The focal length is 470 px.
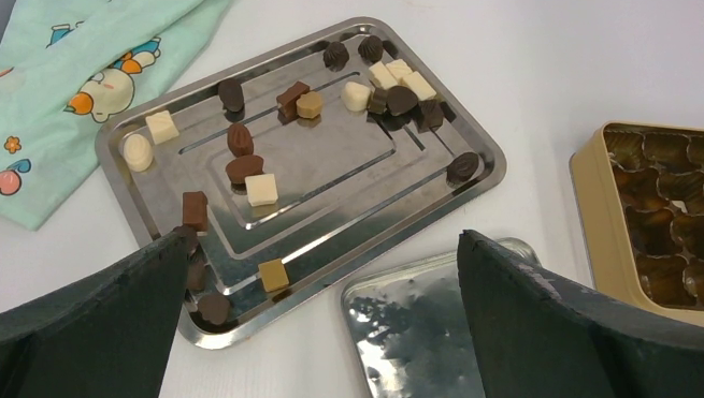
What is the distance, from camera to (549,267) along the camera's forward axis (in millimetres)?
436

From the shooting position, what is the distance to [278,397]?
363 millimetres

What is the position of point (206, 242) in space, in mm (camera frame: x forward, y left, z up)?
(410, 130, -39)

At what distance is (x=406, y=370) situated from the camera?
0.379 meters

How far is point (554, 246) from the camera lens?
44.6cm

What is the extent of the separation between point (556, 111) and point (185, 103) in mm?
402

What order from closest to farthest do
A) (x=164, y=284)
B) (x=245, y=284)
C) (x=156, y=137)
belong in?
(x=164, y=284) < (x=245, y=284) < (x=156, y=137)

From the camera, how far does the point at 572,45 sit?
0.570 m

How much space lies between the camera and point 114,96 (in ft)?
1.445

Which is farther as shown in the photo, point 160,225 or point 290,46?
point 290,46

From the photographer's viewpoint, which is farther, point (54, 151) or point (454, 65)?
point (454, 65)

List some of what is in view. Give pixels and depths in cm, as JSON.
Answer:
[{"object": "gold tin", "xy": [598, 235], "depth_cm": 43.4}, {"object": "steel tray", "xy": [348, 192], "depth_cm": 44.8}, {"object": "mint cloth", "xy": [69, 85], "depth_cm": 42.7}]

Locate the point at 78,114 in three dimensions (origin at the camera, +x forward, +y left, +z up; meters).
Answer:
(0.419, 0.258, 0.080)

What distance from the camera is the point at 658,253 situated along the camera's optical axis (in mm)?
418

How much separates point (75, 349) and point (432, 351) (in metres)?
0.343

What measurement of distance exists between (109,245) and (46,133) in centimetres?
12.1

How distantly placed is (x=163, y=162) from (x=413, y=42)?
315mm

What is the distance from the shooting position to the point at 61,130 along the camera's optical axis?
0.412 m
